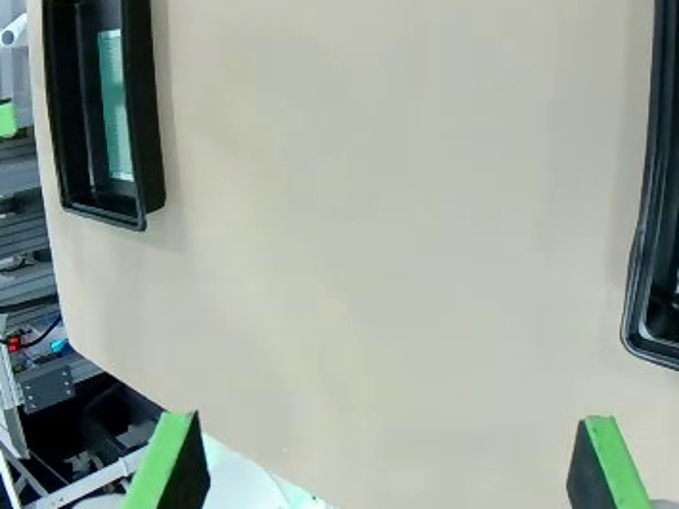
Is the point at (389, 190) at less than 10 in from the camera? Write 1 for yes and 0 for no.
0
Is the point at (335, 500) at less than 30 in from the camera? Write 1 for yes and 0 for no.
1
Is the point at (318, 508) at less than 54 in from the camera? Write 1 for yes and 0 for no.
1
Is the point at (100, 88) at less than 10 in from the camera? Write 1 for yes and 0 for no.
0
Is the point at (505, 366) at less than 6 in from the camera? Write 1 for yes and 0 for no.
0
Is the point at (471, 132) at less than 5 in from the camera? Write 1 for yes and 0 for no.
0
